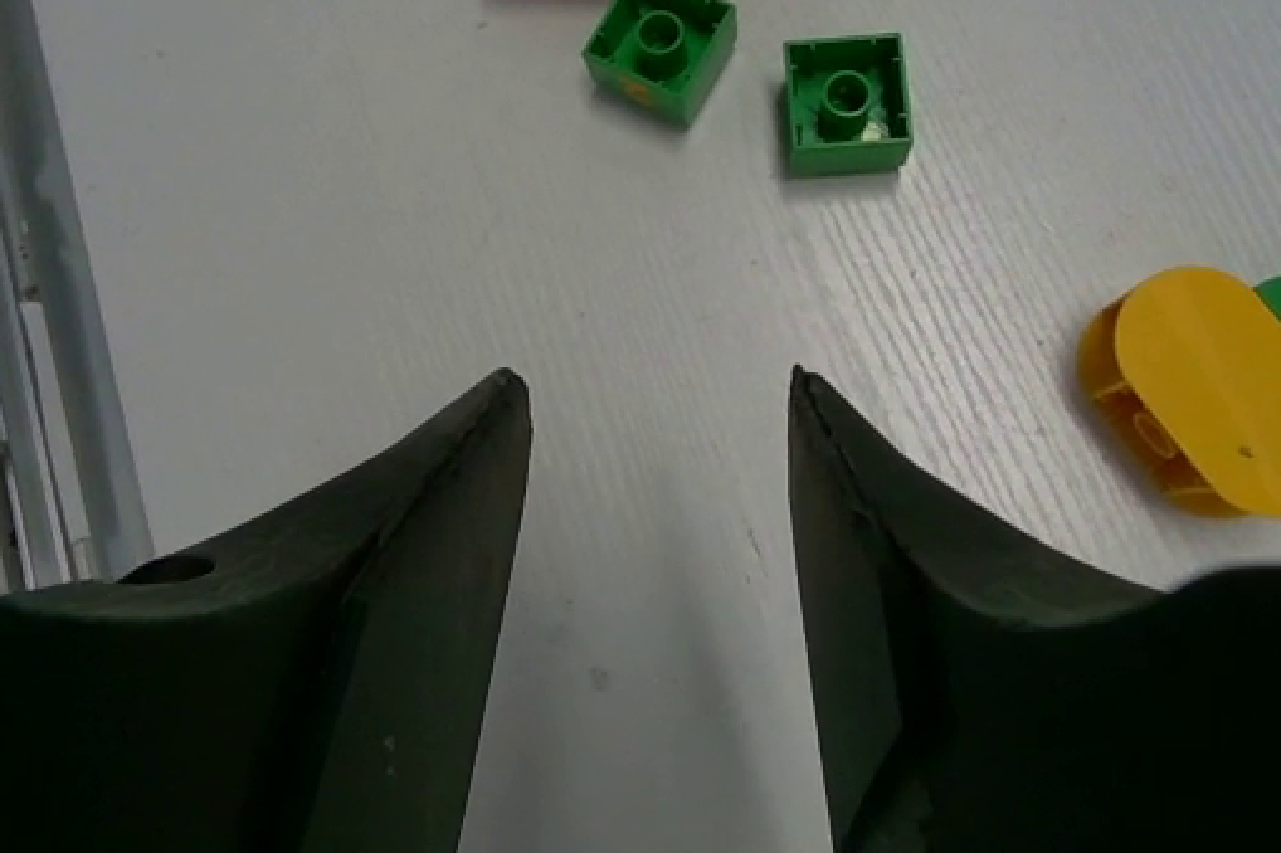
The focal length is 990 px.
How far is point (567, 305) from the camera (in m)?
0.276
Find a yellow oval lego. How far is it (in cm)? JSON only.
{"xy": [1231, 396], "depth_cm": 22.7}
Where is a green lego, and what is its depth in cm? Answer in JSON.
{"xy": [660, 46], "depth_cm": 28.3}
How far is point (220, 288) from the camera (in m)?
0.286
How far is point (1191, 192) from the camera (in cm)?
27.0
